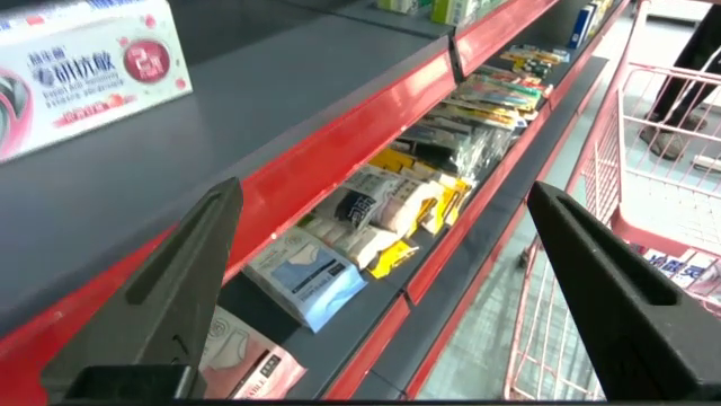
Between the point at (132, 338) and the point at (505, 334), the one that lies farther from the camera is the point at (505, 334).
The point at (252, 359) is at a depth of 19.9 inches.
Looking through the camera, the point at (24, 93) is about 7.9 inches away.
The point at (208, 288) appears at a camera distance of 4.0 inches.
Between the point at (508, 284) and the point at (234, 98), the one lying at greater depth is the point at (508, 284).
